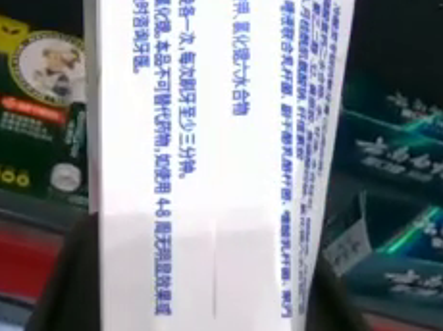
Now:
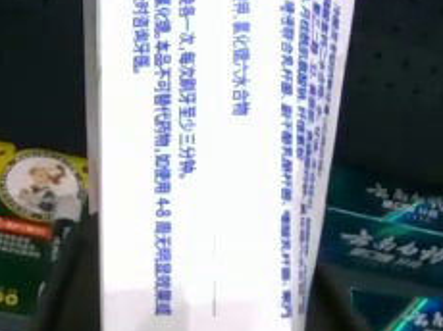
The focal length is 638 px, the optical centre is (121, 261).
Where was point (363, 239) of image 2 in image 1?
[377, 147]
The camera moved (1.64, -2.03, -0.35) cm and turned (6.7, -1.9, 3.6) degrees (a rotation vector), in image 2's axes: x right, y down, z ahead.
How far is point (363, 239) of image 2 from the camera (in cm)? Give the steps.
Same point in image 1: (377, 147)
Lens distortion: small
With the camera's turn undone = (377, 147) rotated by (-6.7, 1.9, -3.6) degrees = (392, 205)
Shift in y = 205 − 239 = -34 px
Pixels from centre = 205 − 261 = -56 px
Depth = (focal length × move down − pixels from centre × move ahead) ÷ shift = (638 × (-2.03) − (-56) × (-0.35)) ÷ (-34) = (-1295.14 − 19.6) ÷ (-34) = -1314.74 ÷ (-34) = 38.7 cm
